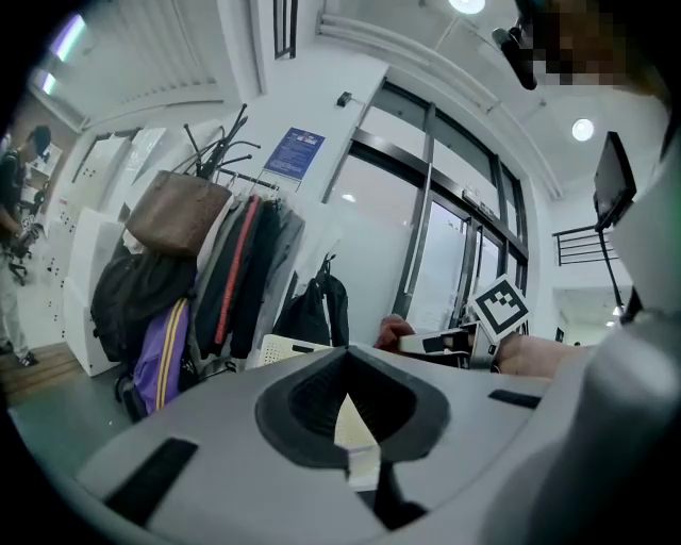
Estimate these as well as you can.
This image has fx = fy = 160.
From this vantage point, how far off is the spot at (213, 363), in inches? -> 26.2 in.
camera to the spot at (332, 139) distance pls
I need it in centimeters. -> 104.1 cm.
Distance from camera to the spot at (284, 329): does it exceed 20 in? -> Yes.
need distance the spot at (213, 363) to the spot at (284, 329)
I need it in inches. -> 20.7 in.
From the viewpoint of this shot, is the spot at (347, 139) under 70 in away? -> Yes.
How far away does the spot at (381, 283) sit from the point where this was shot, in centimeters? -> 141.5 cm.
